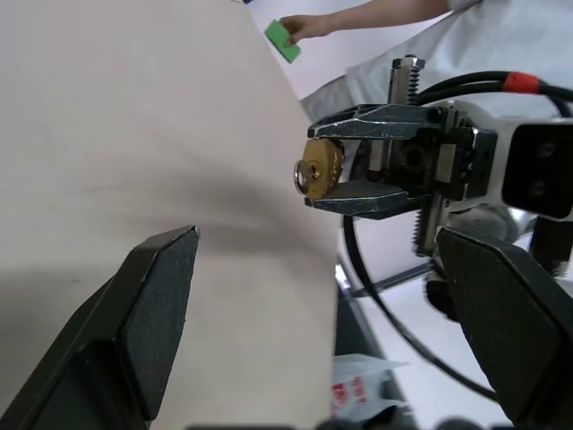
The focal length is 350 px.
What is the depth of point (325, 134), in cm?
13.5
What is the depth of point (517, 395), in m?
0.068
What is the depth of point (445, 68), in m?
0.815
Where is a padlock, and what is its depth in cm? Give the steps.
Location: (320, 166)
Edges: (308, 198), (328, 139)
Size in pixels = sqrt((328 - 308)^2 + (198 - 139)^2) = 62 px
Physical size: about 2.5 cm
Depth = focal length * physical size / size in pixels = 350 * 2.5 / 62 = 14.1 cm
